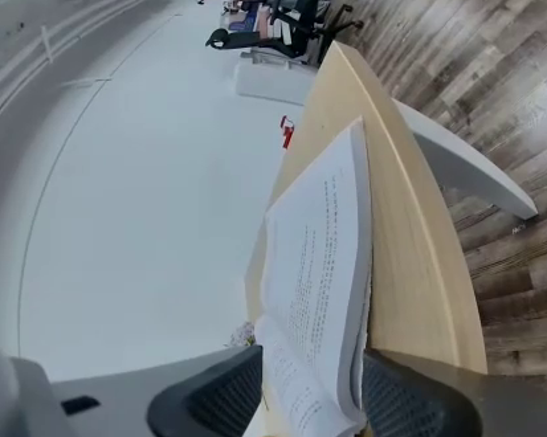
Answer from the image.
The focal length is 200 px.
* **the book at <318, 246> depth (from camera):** 0.123 metres
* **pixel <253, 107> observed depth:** 1.710 metres
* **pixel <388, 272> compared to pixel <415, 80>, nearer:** pixel <388, 272>
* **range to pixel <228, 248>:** 1.094 metres
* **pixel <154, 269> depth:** 0.965 metres
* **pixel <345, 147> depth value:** 0.112 metres
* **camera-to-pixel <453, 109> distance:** 0.621 metres
